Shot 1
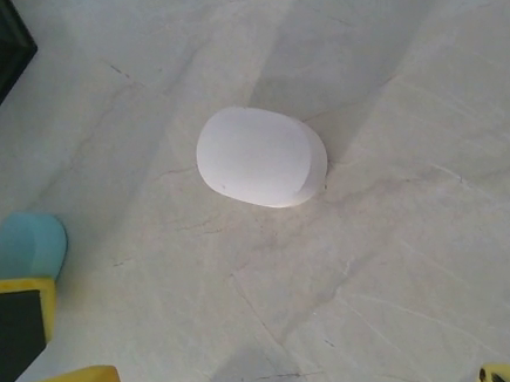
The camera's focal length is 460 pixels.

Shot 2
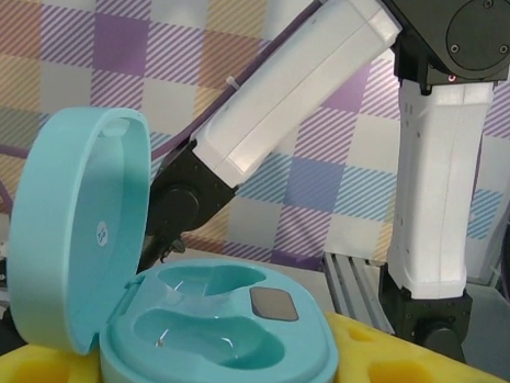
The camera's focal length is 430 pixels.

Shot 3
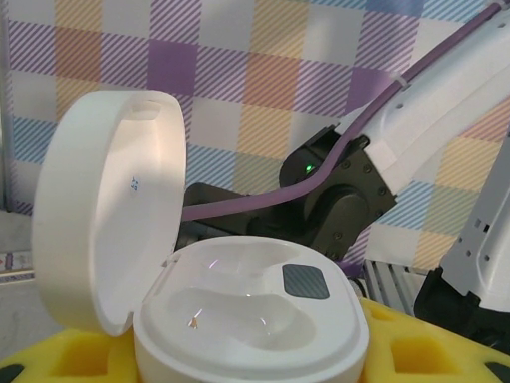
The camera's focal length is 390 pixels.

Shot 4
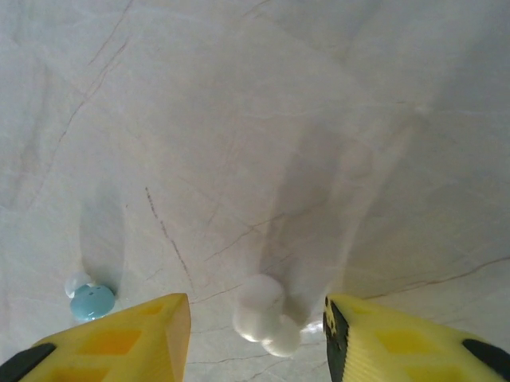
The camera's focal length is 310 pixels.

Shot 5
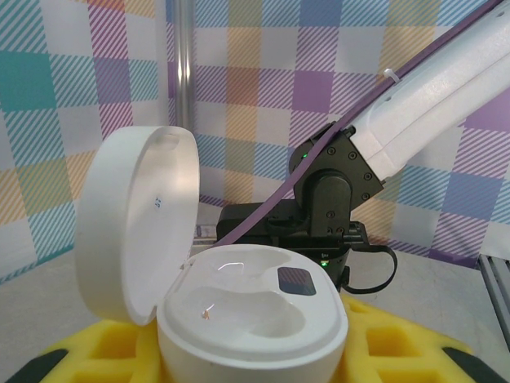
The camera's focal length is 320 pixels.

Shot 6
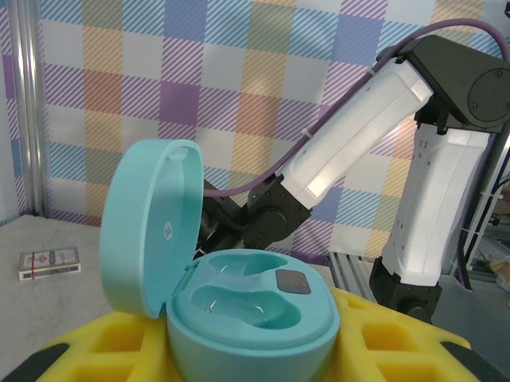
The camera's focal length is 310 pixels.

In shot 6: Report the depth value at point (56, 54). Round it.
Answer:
68 cm
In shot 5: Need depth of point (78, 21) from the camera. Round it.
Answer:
56 cm
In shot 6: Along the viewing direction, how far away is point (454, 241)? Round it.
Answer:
72 cm
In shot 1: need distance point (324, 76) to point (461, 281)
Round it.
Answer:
11 cm
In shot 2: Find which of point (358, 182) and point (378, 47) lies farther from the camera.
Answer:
point (358, 182)
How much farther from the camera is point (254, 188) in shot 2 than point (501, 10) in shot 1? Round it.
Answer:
57 cm
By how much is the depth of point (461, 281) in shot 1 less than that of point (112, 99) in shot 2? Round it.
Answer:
52 cm
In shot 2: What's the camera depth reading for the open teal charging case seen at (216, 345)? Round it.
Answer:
7 cm
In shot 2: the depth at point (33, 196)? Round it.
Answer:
6 cm
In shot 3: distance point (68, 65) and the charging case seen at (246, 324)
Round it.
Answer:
76 cm
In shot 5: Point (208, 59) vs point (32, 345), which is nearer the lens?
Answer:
point (32, 345)
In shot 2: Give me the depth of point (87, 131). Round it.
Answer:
6 cm
